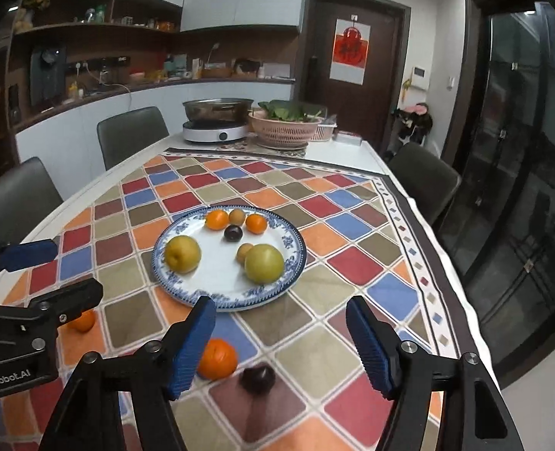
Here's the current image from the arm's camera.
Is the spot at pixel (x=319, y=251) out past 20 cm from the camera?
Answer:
Yes
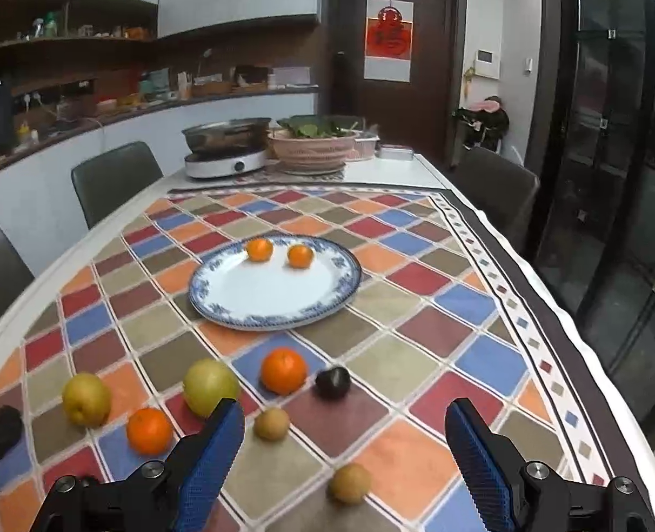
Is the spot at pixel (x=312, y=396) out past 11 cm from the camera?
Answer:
Yes
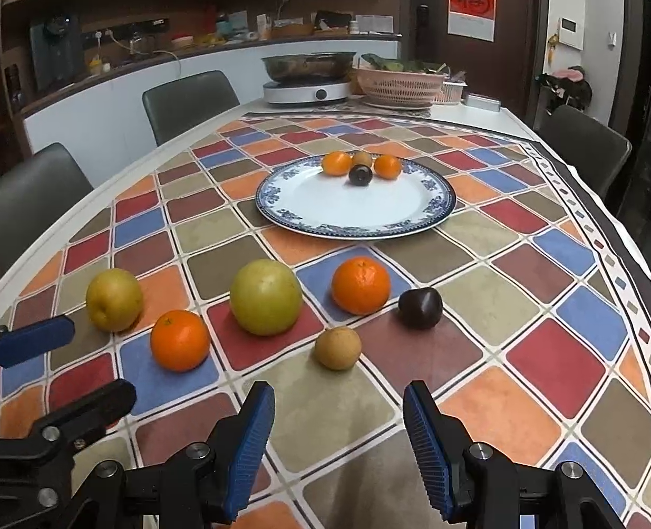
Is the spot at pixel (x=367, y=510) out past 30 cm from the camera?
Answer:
No
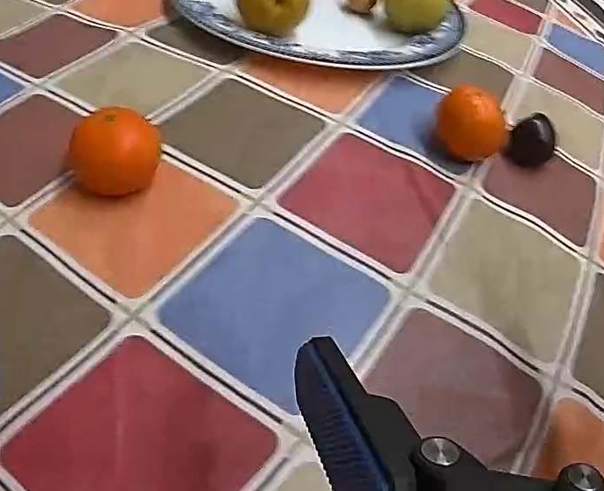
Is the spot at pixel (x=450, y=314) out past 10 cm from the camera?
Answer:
Yes
